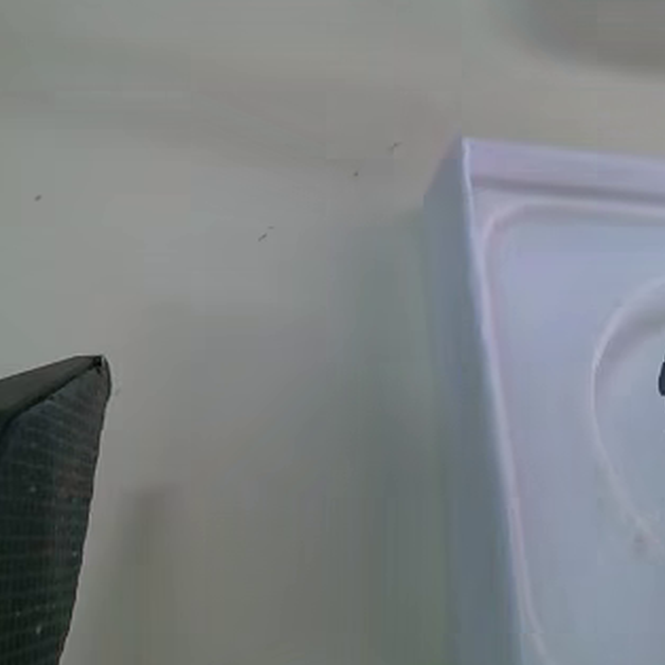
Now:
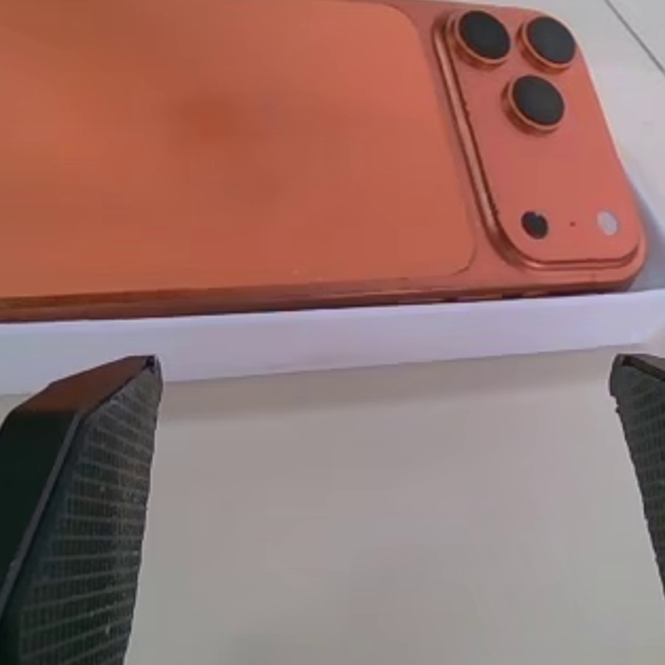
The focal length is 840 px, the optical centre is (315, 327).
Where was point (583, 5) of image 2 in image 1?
out of view
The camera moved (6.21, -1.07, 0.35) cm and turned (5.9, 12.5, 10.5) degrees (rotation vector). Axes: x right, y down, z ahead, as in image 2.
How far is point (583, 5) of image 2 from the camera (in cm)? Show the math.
Same point in image 1: out of view, so can't triangulate
Estimated depth ~ 31.4 cm
